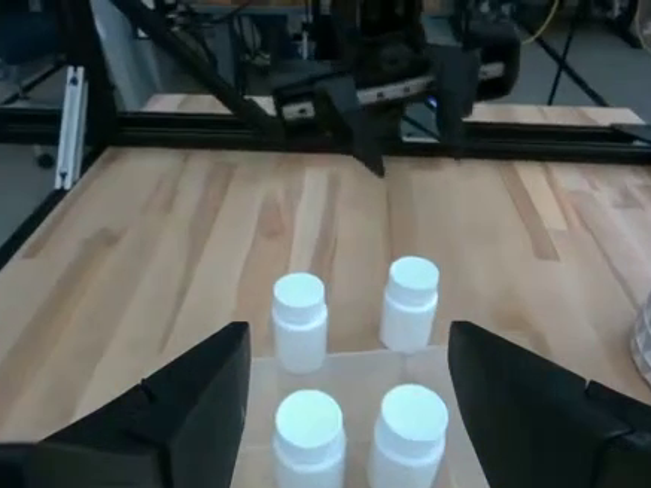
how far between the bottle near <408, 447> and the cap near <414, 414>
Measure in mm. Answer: 17
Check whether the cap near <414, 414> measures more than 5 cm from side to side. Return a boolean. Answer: false
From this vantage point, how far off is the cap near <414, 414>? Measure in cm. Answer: 25.8
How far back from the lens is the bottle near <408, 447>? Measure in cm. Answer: 25.1
